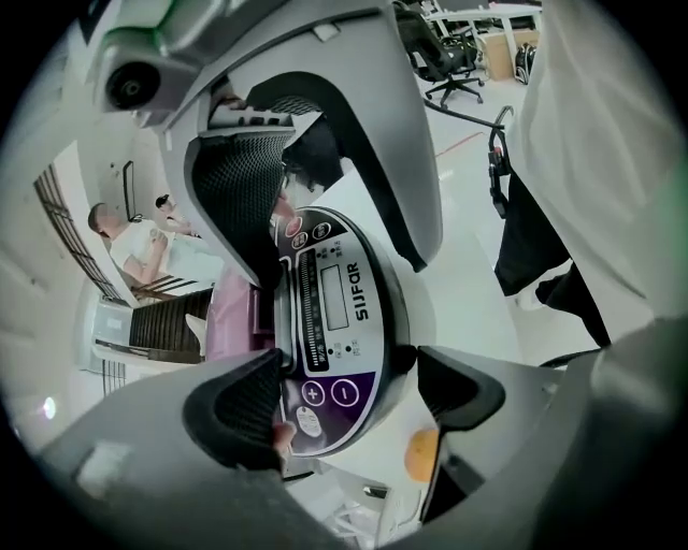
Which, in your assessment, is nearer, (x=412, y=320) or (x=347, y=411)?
(x=347, y=411)

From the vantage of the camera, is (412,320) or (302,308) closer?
(302,308)

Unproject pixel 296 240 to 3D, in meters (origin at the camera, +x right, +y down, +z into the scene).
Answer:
(-0.041, -0.025, 0.129)

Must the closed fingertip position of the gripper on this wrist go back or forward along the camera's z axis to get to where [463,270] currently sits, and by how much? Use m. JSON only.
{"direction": "forward", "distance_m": 0.114}

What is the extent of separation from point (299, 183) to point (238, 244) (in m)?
2.253

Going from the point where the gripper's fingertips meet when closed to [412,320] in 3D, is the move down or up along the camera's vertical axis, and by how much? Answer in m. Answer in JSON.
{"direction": "down", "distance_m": 0.032}

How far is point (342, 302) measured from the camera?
0.093 m

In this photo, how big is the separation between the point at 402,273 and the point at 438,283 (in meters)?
0.066

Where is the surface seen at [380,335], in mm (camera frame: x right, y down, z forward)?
(18, 34, 80)

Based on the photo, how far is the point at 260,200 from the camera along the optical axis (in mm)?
110

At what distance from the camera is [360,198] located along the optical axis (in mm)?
409

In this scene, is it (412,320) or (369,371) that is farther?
(412,320)

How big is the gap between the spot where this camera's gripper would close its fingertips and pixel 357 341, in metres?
0.031

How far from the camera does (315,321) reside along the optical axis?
95 millimetres

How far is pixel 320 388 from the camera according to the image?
8.1cm

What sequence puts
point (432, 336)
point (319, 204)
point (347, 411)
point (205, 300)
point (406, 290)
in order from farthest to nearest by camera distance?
point (205, 300) → point (319, 204) → point (406, 290) → point (432, 336) → point (347, 411)

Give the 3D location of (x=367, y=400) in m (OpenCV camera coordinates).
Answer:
(0.011, 0.069, 0.072)

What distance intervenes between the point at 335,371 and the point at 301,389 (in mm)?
27

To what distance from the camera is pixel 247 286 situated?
12.5cm

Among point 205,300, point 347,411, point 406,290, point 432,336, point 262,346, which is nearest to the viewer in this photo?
point 347,411

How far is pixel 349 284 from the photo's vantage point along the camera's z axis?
9.5 cm

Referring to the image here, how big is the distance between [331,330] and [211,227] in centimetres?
10.3

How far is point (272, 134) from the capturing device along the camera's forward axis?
102mm

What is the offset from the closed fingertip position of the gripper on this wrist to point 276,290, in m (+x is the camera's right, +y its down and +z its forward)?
(-0.064, -0.037, 0.015)

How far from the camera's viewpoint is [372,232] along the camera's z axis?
356mm

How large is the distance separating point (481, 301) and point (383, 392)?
0.219 meters

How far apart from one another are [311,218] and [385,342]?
4.32 inches
